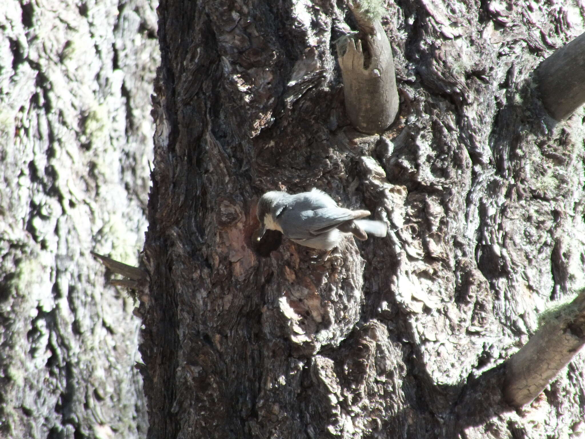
the bird located at x=313, y=219 depth (from camera) (cm): 49.0
depth of the wood splinter located at x=125, y=271 (cm): 60.5
distance from camera to point x=224, y=99 (cm): 55.6
line length the wood splinter located at x=125, y=271 to the bird located at x=313, y=219 (cm): 20.2
est. distance point x=224, y=99 to point x=220, y=181 (cm): 6.7
point x=377, y=237 z distance from camera (cm): 52.1
